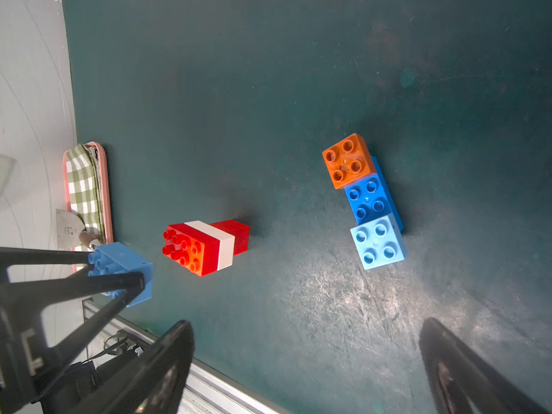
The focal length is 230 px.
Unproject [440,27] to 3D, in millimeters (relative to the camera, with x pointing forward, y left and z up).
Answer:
(168, -129, 131)

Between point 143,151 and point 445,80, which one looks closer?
point 445,80

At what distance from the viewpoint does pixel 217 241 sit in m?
0.247

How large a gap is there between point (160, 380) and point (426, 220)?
0.648 ft

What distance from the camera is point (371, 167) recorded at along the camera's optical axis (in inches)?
7.02

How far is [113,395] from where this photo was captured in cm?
7.5

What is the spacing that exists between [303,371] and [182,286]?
0.229 metres

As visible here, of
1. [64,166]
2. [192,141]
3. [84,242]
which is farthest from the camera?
[64,166]

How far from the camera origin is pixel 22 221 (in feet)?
1.810

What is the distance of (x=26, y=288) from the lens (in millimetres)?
154

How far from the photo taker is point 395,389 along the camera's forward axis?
0.207m

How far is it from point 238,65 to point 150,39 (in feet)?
0.704

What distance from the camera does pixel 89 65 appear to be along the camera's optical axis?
1.782 ft

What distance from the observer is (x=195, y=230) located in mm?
259

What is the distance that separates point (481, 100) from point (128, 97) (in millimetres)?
530

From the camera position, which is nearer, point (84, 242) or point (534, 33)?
point (534, 33)

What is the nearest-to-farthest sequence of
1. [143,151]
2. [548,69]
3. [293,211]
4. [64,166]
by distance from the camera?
[548,69] < [293,211] < [143,151] < [64,166]

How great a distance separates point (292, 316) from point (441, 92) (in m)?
0.252

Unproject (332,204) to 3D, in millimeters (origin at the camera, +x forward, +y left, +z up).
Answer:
(232, -58, 3)

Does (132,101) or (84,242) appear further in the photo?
(84,242)

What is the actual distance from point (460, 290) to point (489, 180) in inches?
3.23

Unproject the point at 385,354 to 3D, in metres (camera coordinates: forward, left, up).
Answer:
(0.211, -0.103, -0.129)

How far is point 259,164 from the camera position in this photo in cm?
28.4
